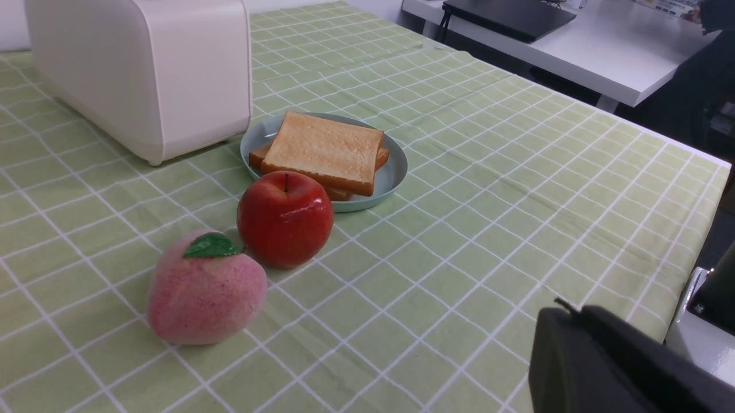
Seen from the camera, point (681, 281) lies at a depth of 21.1 inches.
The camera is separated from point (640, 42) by 51.9 inches.
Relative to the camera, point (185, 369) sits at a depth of 14.3 inches.
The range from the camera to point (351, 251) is 19.2 inches.
